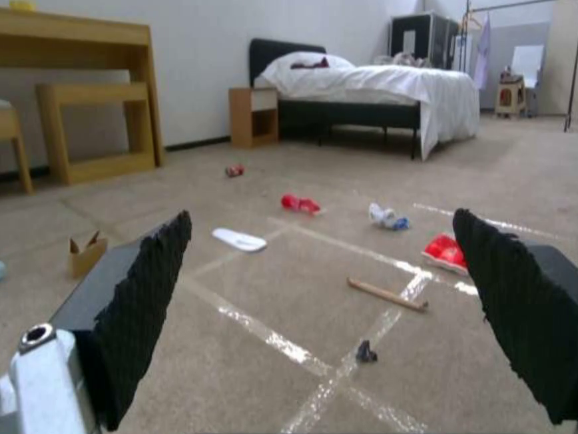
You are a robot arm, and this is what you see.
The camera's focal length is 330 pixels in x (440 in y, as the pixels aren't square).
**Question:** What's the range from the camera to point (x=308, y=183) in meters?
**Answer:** About 2.08 metres from the camera.

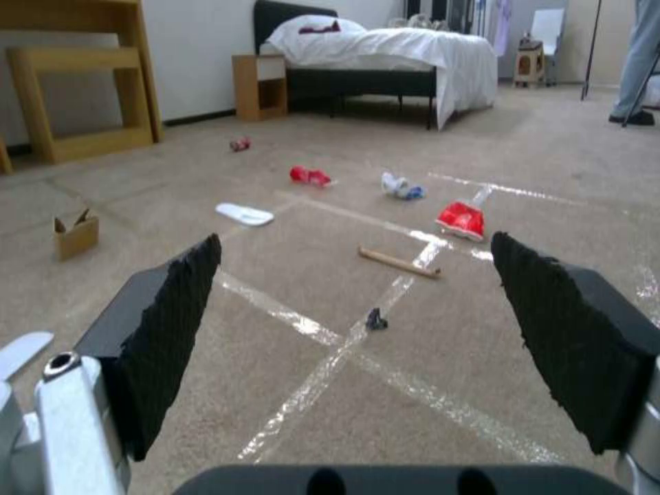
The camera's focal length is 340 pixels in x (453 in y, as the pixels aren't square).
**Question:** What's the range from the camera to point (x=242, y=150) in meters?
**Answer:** About 2.20 metres from the camera.

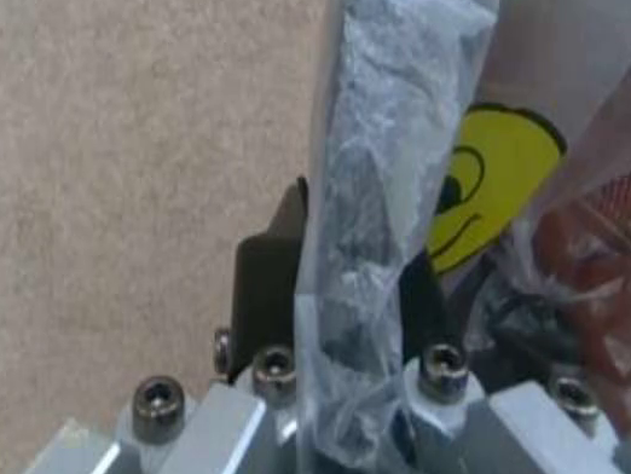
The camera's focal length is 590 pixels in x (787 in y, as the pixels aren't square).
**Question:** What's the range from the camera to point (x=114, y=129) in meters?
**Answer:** About 0.37 metres from the camera.

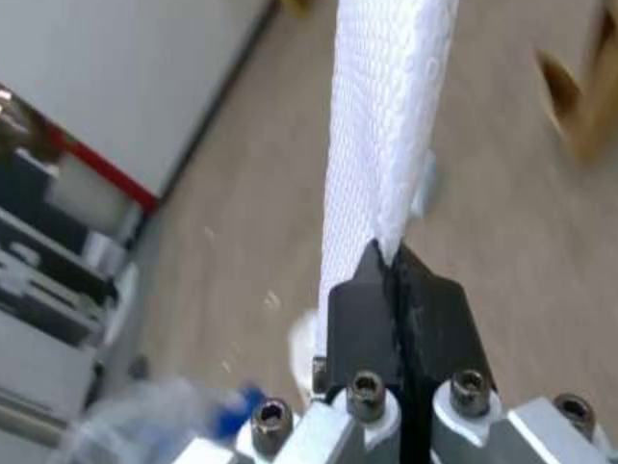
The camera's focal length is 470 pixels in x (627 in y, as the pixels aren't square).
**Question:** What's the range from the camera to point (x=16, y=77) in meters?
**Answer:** About 2.19 metres from the camera.

